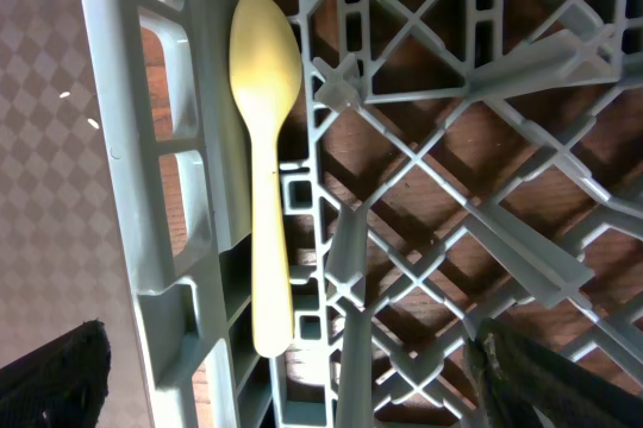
For a straight-on approach to the cream-coloured spoon at [264, 55], shift the end effector 0.008 metres left and 0.065 metres up.
Along the gripper's pointing direction, the cream-coloured spoon at [264, 55] lies ahead of the fingertips by 0.087 metres.
